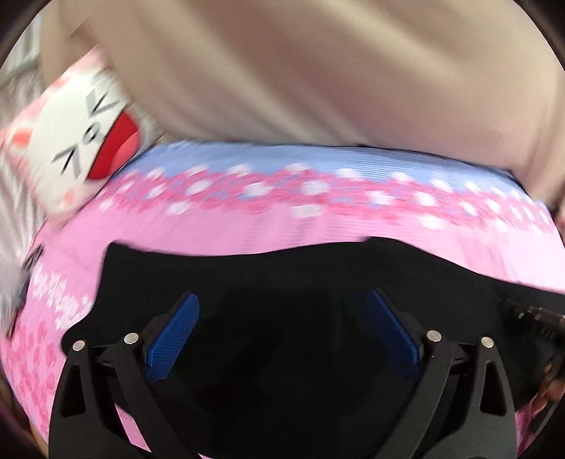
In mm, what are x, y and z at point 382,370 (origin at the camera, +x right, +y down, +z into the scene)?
(81, 112, 134)

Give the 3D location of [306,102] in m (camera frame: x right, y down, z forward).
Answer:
(0.043, -0.215, 0.321)

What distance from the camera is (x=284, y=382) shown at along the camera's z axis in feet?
0.441

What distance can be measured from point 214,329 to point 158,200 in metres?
0.257

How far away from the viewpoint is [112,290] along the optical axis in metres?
0.185

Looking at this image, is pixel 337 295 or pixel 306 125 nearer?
pixel 337 295

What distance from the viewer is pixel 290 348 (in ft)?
0.506

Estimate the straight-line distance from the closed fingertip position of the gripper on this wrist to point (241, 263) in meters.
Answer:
0.087

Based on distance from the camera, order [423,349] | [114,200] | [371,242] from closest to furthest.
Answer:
[423,349] → [371,242] → [114,200]

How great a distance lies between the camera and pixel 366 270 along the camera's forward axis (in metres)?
0.194

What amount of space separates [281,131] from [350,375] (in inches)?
15.76

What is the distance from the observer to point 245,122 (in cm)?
38.3

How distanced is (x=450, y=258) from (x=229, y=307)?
26.9 centimetres

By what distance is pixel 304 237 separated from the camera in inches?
10.09

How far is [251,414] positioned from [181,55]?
19.24 inches

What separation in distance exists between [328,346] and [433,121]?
0.369 m

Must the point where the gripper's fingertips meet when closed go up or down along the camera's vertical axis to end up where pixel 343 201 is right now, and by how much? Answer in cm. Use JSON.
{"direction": "up", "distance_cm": 7.6}

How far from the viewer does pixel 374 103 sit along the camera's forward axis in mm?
278

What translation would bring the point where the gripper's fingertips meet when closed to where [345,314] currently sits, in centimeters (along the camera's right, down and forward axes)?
(5.6, 3.7, 4.1)

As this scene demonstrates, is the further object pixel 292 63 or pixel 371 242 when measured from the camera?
pixel 292 63

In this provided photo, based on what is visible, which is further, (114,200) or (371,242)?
(114,200)

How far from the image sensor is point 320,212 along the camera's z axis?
286 mm

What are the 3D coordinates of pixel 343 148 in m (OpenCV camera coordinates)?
(0.128, -0.167, 0.411)

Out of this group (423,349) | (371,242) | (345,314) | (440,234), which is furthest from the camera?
(440,234)

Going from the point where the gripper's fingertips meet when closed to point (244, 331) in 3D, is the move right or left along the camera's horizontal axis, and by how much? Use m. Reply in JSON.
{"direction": "left", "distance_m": 0.030}

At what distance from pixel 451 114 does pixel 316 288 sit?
349mm

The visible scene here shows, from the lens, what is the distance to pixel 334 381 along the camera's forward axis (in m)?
0.132
